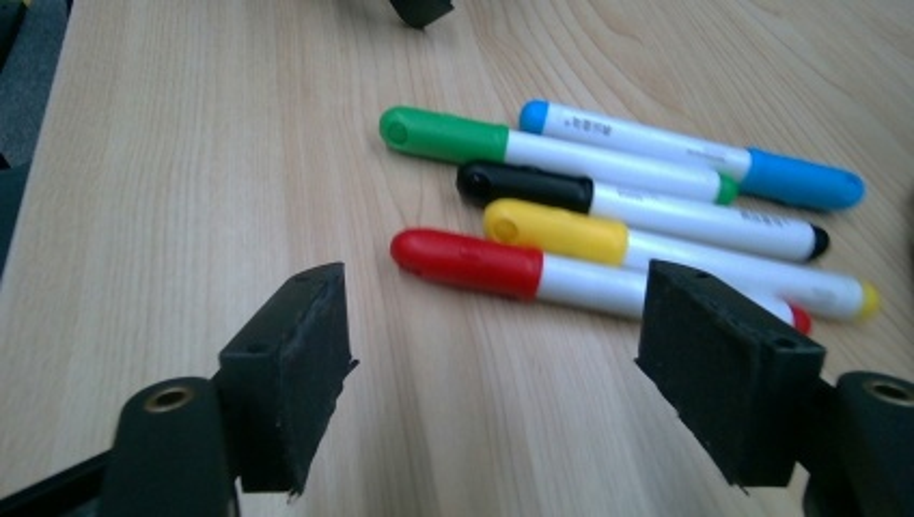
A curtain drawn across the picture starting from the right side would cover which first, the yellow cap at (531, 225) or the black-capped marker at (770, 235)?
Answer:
the black-capped marker
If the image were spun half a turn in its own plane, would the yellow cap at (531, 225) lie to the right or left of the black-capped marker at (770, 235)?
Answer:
right
